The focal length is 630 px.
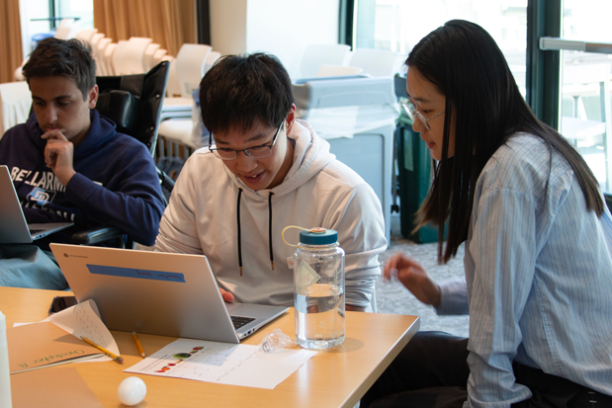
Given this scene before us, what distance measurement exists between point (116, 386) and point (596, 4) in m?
3.10

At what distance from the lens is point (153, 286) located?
1062mm

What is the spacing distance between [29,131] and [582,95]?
2.72 m

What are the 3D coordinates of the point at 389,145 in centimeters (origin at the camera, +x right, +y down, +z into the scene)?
(45, -31, 341)

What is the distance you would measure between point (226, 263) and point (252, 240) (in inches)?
3.5

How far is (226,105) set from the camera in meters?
1.29

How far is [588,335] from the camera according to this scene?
3.40ft

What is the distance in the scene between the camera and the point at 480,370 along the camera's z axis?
103cm

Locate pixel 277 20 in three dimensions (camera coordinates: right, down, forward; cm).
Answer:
(-23, -147, 507)

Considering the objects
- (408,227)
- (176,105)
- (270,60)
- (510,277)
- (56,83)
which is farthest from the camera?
(176,105)

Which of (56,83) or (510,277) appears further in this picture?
(56,83)

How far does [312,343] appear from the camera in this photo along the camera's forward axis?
1083 millimetres

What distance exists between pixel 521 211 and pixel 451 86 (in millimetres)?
252

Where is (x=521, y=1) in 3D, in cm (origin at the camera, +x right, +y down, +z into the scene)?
(121, -113, 358)

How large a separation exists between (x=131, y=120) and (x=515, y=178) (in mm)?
1755

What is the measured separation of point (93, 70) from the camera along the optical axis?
210cm

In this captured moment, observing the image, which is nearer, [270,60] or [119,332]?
[119,332]

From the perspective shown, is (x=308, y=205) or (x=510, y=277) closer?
(x=510, y=277)

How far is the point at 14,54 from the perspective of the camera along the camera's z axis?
836 cm

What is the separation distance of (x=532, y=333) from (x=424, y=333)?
0.33 meters

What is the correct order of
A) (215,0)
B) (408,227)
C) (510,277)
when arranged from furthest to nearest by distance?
(215,0) → (408,227) → (510,277)

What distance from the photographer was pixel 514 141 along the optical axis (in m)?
1.07

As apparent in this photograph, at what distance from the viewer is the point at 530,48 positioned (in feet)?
11.3
